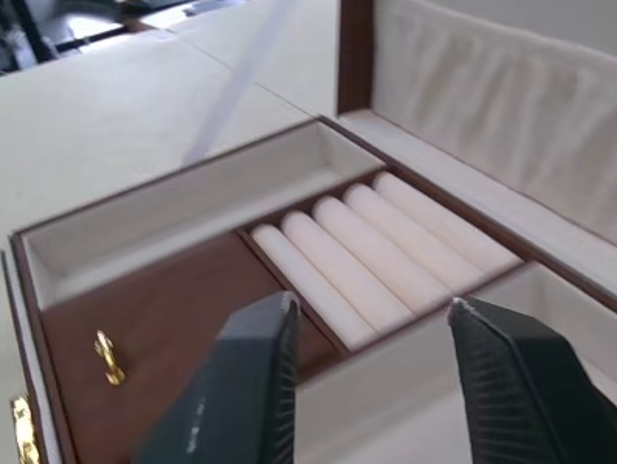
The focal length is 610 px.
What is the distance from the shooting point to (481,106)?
0.295m

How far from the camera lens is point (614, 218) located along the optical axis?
0.244m

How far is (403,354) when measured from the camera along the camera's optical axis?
21.0 centimetres

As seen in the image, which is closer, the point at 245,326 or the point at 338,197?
the point at 245,326

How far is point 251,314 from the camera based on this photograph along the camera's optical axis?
8.7cm

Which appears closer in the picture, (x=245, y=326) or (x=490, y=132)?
(x=245, y=326)

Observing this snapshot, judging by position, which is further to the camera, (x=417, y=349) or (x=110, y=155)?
(x=110, y=155)

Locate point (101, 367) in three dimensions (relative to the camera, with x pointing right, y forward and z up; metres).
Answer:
(-0.071, 0.207, -0.046)

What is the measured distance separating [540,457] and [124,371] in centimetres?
16.8

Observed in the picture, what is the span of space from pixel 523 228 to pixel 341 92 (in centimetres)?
13.9

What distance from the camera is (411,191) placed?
289 mm

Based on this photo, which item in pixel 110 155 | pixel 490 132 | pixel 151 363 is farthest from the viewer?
pixel 110 155

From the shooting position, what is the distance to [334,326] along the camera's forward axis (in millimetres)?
220

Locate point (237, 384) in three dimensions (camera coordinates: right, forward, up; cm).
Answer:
(-0.8, 6.8, -1.7)

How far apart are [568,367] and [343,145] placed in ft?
0.886

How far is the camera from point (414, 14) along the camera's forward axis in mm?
316

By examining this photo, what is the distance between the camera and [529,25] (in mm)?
260

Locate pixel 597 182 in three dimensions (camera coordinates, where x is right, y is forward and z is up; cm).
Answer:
(12.0, 24.8, 2.1)

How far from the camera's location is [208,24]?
750 mm

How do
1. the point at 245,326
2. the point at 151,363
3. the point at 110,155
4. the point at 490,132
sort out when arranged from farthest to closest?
the point at 110,155
the point at 490,132
the point at 151,363
the point at 245,326

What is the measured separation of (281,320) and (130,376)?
137 millimetres

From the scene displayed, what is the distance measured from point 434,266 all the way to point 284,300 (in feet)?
0.543

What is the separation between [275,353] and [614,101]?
8.31 inches
